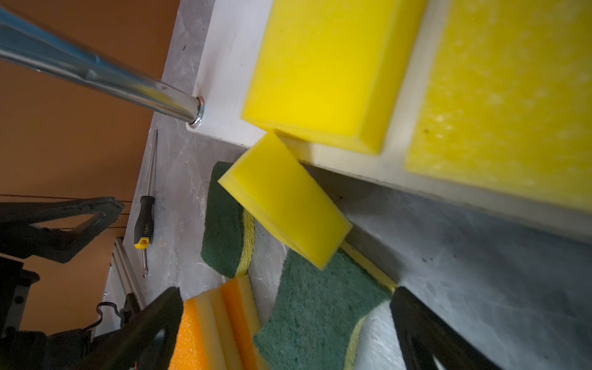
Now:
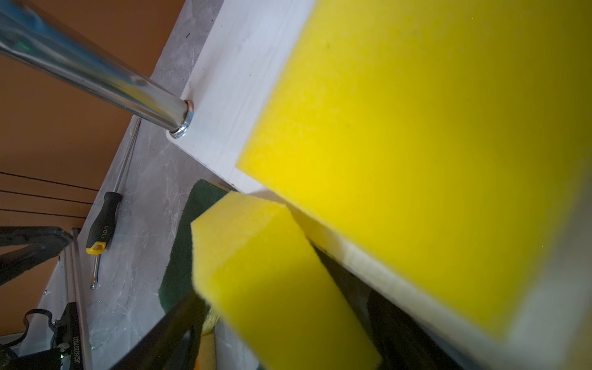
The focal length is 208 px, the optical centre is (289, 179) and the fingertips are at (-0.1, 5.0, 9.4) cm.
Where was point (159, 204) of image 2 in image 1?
[187, 194]
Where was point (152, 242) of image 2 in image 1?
[187, 225]
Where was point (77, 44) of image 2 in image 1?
[119, 68]
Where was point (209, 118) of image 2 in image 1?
[217, 105]
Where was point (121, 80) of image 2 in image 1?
[149, 87]
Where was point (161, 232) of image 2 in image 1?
[193, 215]
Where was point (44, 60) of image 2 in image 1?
[102, 84]
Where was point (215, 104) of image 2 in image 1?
[220, 94]
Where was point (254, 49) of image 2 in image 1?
[242, 45]
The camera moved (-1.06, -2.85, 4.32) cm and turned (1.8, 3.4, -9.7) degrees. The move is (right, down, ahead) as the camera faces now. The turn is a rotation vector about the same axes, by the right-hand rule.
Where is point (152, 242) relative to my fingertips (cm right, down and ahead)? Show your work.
Match in image 1: (187, 225)
Lens distortion: small
Corrected for the turn = (187, 225) rotated by (-1.8, -3.4, 9.7) degrees = (163, 214)
Disparity in y = 214 − 242 = -28 px
Pixels from centre = 214 − 179 = 35 px
Depth = (focal length × move down − pixels from centre × move ahead) ÷ disparity = (208 × (-2.85) − 35 × 4.32) ÷ (-28) = (-592.8 − 151.2) ÷ (-28) = -744 ÷ (-28) = 26.6 cm
Right of the camera ≈ -17.5 cm
Down from the camera ≈ 7.6 cm
From the fingertips = (right, down, depth) − fingertips = (-17.5, 7.6, 26.6) − (-0.1, 5.0, 9.4) = (-17.4, 2.6, 17.2) cm
Between the fingers? no
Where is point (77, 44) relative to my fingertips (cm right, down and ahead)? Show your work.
Match in image 1: (119, 68)
Lens distortion: small
Corrected for the turn = (119, 68) rotated by (-1.8, -3.4, 9.7) degrees = (123, 42)
Disparity in x = 123 − 77 = 46 px
Pixels from centre = 123 − 289 = -166 px
Depth = (focal length × move right − pixels from centre × move ahead) ÷ disparity = (208 × (-1.06) − (-166) × 4.32) ÷ 46 = (-220.48 − (-717.12)) ÷ 46 = 496.64 ÷ 46 = 10.8 cm
Right of the camera ≈ -11.0 cm
Down from the camera ≈ -6.6 cm
From the fingertips = (right, down, depth) − fingertips = (-11.0, -6.6, 10.8) − (-0.1, 5.0, 9.4) = (-10.9, -11.6, 1.4) cm
Between the fingers? no
